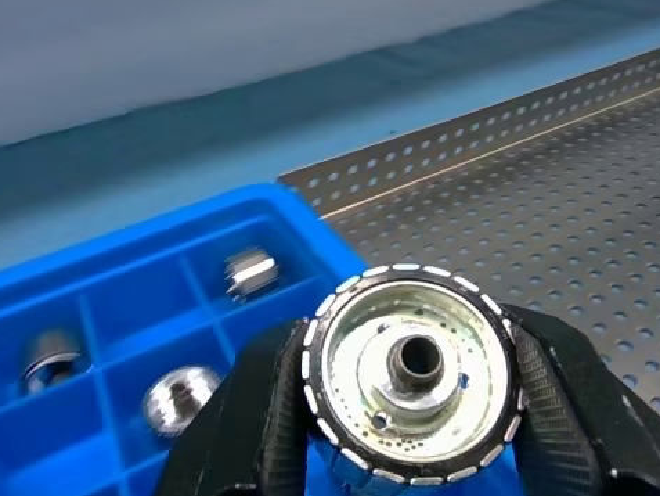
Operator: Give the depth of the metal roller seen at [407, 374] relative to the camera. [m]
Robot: 0.083 m
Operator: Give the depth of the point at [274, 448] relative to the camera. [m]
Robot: 0.069 m
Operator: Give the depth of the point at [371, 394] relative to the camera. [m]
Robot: 0.086 m
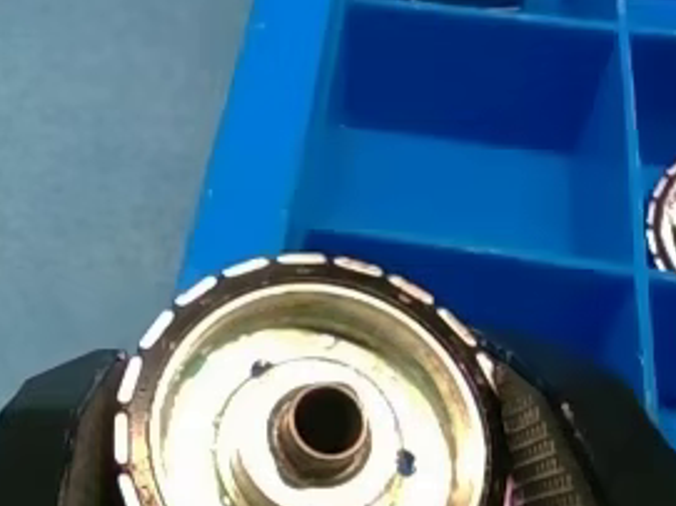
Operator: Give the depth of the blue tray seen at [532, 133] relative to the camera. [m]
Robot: 0.204 m
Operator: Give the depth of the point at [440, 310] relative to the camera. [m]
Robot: 0.100 m
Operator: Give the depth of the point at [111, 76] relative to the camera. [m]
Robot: 0.221 m
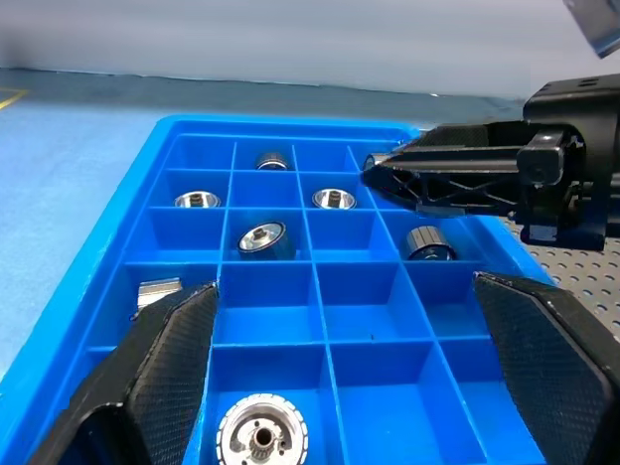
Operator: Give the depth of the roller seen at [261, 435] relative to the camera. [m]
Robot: 0.148 m
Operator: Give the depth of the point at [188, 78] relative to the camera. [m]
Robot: 0.576 m
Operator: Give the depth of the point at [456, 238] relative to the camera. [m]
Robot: 0.254 m
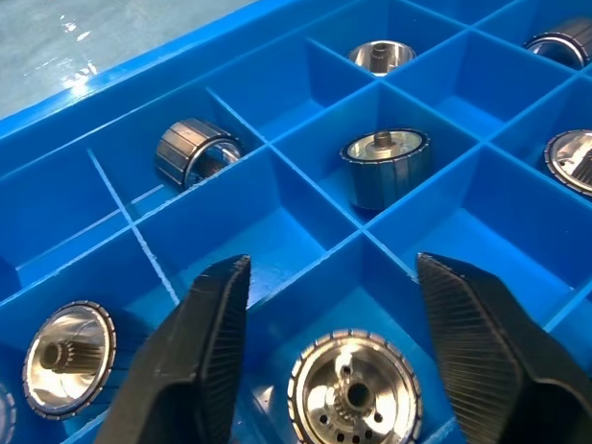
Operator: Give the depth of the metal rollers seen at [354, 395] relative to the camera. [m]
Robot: 0.110 m
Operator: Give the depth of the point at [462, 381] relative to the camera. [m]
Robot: 0.077 m
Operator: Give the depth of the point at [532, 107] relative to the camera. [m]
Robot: 0.145 m
